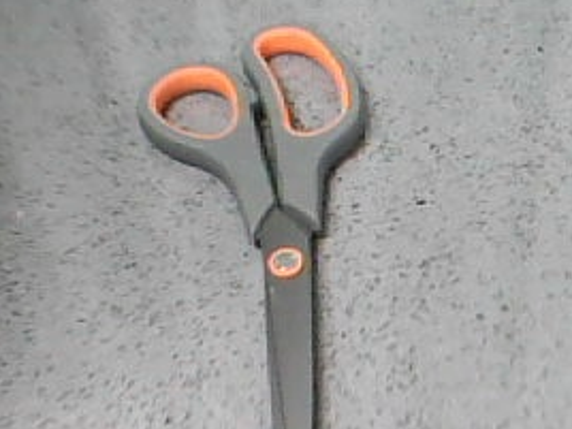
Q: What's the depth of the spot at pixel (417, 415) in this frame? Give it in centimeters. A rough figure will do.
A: 29 centimeters
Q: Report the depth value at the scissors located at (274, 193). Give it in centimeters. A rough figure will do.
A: 35 centimeters
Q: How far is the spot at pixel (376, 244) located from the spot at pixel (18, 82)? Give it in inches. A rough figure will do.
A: 7 inches
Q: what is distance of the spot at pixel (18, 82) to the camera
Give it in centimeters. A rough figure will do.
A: 42 centimeters
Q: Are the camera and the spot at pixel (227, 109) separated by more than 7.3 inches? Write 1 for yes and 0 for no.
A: 1
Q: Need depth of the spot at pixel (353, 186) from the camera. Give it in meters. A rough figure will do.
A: 0.36 meters
